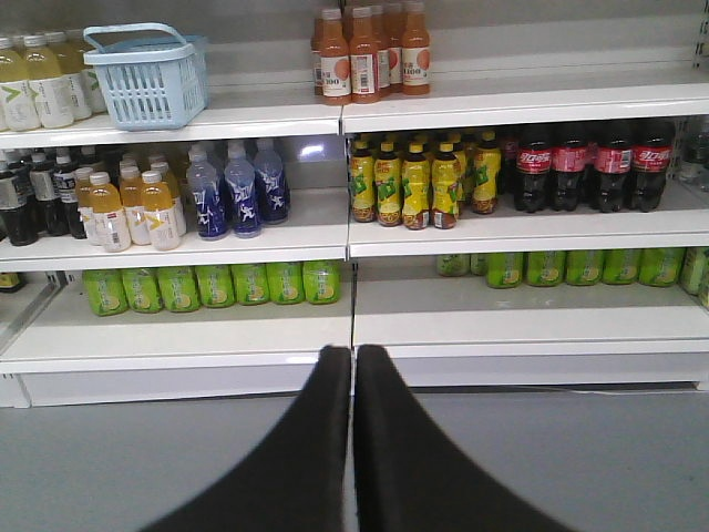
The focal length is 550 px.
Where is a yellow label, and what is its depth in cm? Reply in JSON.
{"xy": [360, 165], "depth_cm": 131.1}
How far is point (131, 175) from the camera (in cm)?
127.2
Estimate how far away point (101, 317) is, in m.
1.524
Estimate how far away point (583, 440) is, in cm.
126.0
